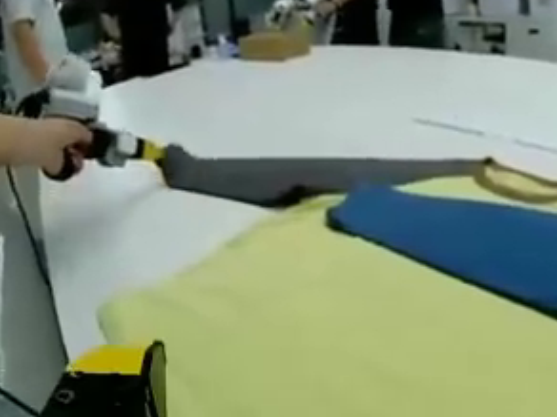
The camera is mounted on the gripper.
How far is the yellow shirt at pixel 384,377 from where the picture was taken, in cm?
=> Approx. 22.6 cm
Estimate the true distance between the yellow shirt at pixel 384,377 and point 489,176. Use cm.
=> Approx. 28.0 cm
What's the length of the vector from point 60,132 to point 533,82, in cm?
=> Approx. 86.2 cm
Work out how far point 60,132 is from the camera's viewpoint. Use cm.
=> Approx. 39.1 cm
